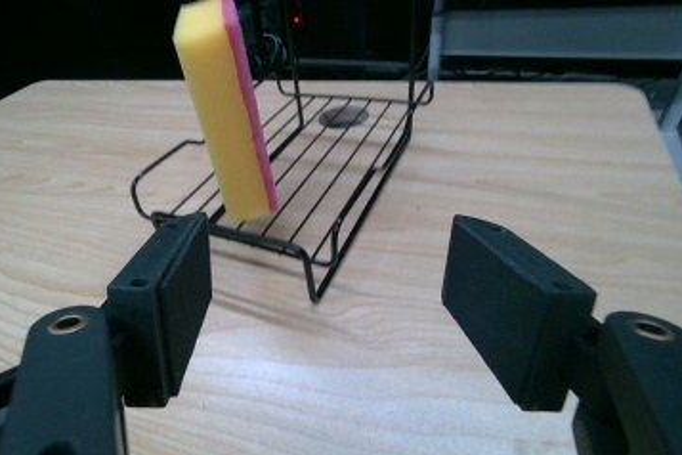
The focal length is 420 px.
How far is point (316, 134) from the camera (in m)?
0.39
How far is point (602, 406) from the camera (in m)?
0.06
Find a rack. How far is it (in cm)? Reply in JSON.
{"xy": [337, 136], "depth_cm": 38.0}
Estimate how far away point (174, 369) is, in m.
0.07
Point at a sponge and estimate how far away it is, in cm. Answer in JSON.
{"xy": [209, 37], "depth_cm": 18.4}
